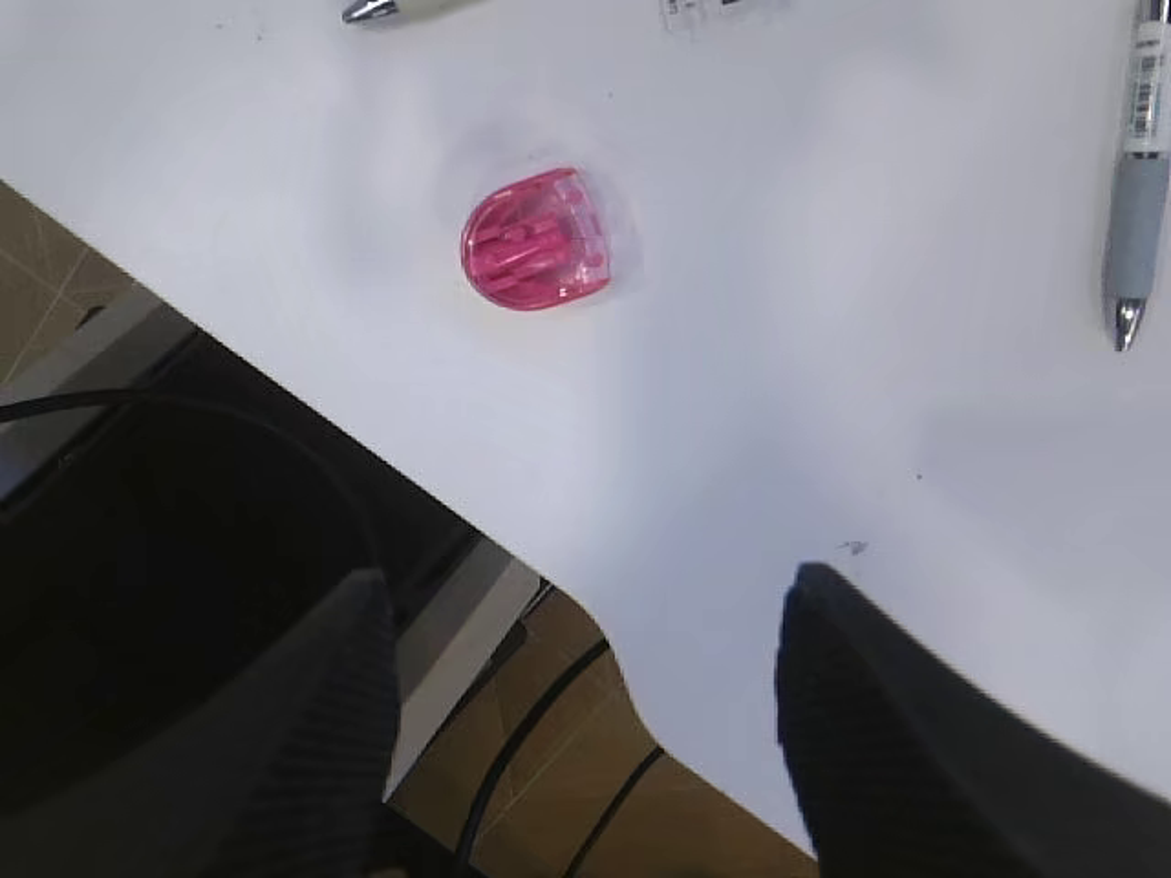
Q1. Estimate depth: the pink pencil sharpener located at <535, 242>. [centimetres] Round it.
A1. 25 cm.

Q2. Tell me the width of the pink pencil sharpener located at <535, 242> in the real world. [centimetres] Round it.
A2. 4 cm or so.

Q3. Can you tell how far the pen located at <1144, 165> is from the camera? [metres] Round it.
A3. 0.24 m from the camera.

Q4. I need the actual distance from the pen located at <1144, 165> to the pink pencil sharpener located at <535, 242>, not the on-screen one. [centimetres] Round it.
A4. Close to 17 cm.

